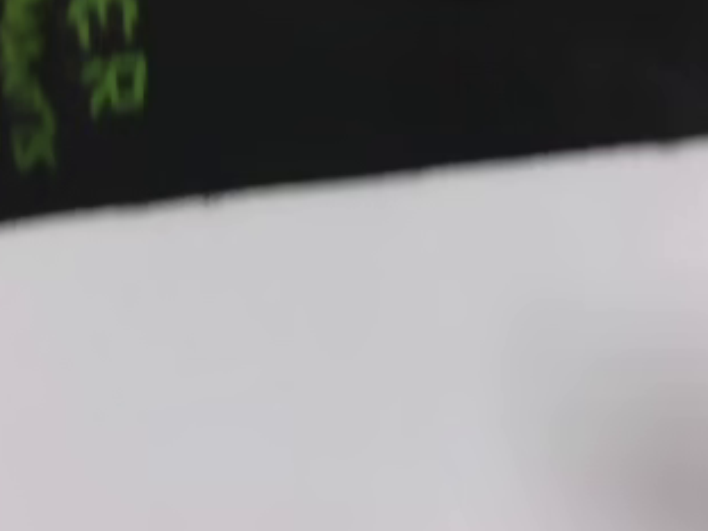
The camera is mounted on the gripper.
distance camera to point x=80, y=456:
314 millimeters.
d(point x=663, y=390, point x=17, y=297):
145 millimeters.
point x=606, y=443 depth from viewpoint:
319 millimeters.
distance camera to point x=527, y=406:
315 millimeters.
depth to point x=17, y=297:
302 millimeters.
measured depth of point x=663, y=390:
315 millimeters.
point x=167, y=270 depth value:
301 millimeters.
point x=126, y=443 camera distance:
313 millimeters.
